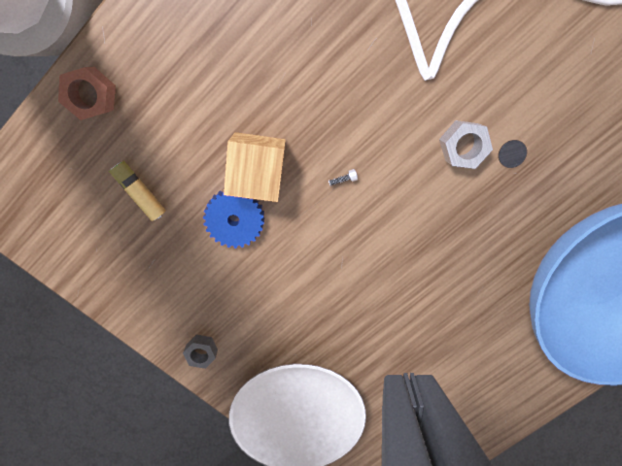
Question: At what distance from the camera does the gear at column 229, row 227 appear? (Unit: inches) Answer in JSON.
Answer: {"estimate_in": 14.3}

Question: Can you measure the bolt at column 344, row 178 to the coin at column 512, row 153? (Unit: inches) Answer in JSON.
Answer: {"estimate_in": 5.3}

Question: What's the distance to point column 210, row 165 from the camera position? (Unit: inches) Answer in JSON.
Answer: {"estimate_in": 14.0}

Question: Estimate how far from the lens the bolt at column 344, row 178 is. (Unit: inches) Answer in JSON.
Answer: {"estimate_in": 14.0}

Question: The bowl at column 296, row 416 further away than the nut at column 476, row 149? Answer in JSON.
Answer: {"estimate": true}

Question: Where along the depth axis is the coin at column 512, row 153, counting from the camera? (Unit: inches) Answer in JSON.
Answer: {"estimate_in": 14.1}

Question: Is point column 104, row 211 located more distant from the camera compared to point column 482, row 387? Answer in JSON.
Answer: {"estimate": false}

